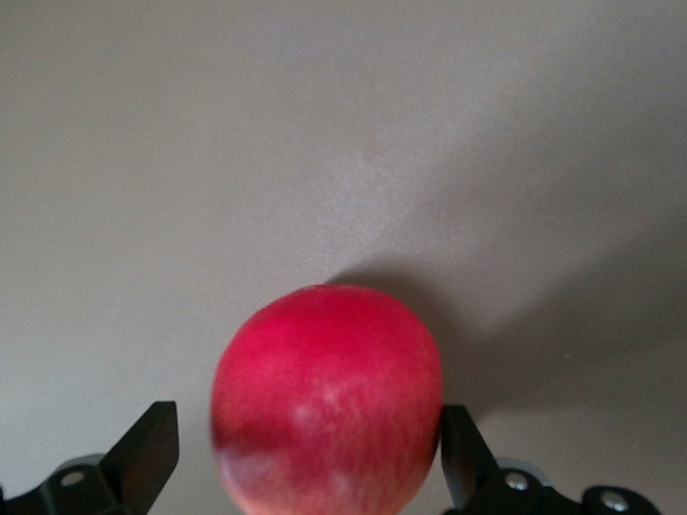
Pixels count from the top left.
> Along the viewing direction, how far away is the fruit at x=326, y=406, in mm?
127 millimetres or so.
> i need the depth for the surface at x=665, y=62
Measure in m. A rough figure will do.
The depth is 0.14 metres.
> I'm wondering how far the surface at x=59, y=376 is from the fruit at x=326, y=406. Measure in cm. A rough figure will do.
Looks like 20 centimetres.
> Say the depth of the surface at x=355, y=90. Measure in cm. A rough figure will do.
Looks like 17 centimetres.
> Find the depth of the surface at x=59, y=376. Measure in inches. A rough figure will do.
Around 10 inches.
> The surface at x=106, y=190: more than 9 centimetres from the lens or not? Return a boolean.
True
